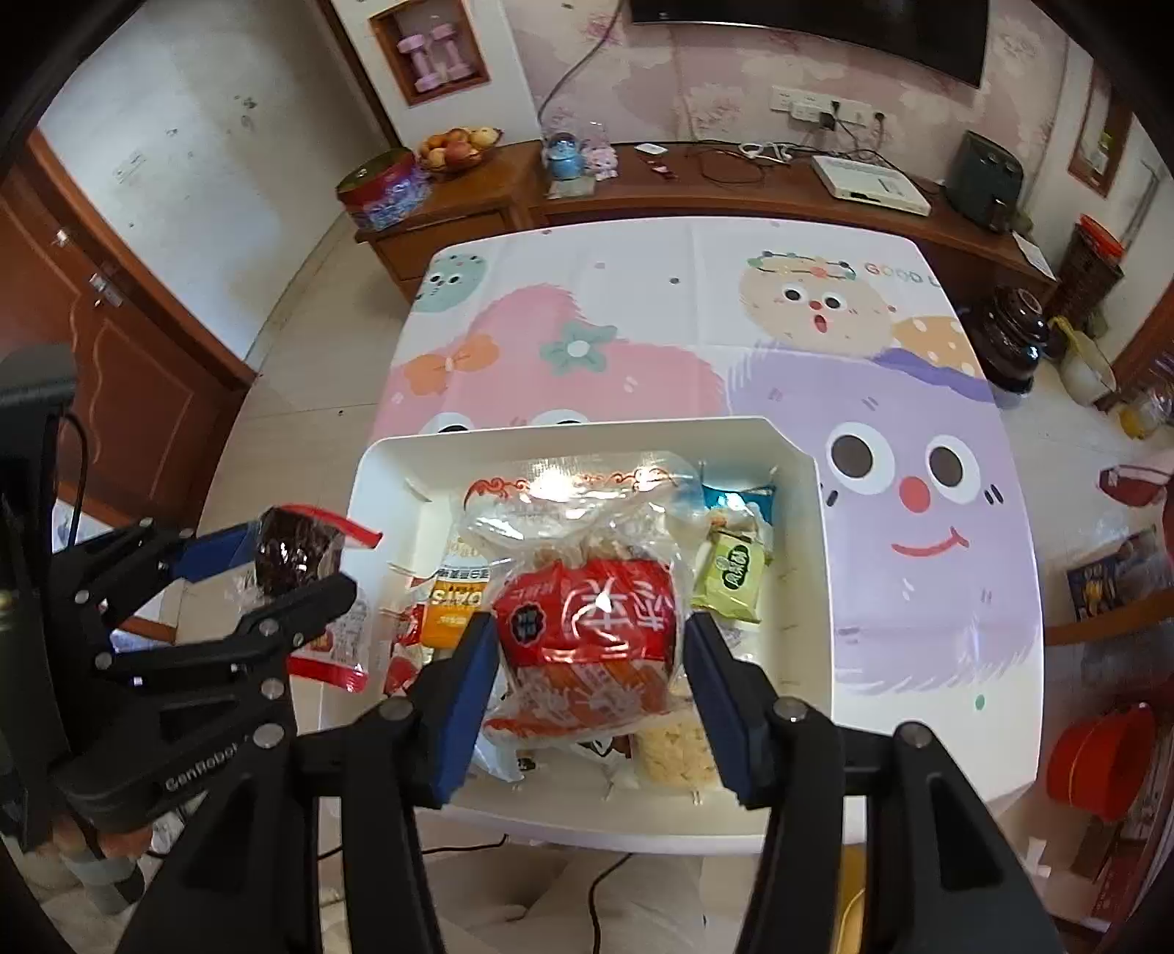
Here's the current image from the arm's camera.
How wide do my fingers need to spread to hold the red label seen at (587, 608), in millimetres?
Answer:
Around 24mm
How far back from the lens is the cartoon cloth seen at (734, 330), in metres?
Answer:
Around 0.390m
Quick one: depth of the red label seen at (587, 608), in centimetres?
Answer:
Around 10.6cm
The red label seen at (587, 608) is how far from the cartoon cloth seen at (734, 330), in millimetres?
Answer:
Around 370mm
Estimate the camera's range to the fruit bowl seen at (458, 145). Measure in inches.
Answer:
Around 35.4in
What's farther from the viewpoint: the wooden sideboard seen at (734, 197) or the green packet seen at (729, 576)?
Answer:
The wooden sideboard
